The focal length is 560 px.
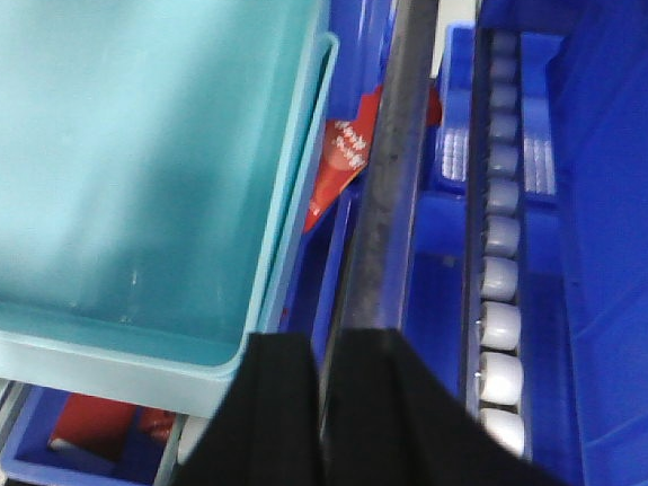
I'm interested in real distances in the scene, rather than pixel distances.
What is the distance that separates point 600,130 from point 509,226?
9.3cm

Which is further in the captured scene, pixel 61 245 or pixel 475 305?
pixel 475 305

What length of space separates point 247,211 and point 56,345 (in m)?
0.132

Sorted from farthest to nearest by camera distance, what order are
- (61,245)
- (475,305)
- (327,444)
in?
(475,305) > (61,245) > (327,444)

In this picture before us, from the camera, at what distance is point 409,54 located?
0.444m

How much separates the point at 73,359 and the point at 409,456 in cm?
18.7

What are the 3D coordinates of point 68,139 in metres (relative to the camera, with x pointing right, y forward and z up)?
(-0.152, 0.329, 0.062)

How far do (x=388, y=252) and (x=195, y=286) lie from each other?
0.126 meters

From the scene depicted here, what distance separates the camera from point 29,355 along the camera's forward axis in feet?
0.751

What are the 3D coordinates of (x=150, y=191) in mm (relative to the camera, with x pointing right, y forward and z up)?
(-99, 316, 30)

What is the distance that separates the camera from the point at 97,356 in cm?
21.7

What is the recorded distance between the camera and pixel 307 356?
0.100 m

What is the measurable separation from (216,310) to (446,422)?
247 mm

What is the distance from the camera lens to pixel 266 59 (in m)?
0.361

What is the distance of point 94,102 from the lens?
34.2cm

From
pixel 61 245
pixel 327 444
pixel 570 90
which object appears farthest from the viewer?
pixel 570 90

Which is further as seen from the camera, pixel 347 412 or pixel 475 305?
pixel 475 305

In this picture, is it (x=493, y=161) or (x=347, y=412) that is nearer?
(x=347, y=412)

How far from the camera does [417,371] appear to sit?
0.094 meters

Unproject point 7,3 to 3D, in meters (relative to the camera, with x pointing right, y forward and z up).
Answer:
(-0.207, 0.357, 0.156)

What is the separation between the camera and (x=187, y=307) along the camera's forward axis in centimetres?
31.0

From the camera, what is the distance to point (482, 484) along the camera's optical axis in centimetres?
6.5

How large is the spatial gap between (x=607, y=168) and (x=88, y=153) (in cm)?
33.4
